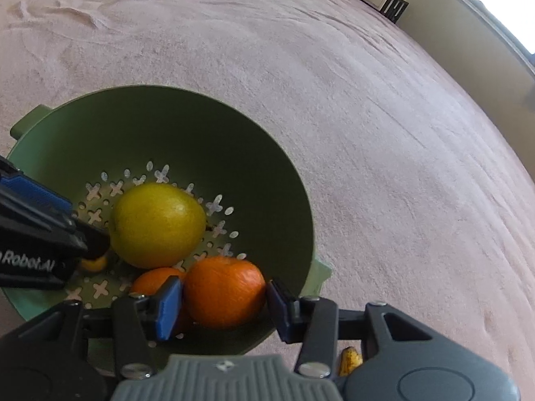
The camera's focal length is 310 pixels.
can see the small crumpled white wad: no
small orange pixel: (153, 277)
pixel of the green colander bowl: (271, 198)
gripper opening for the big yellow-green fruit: 2.6 inches
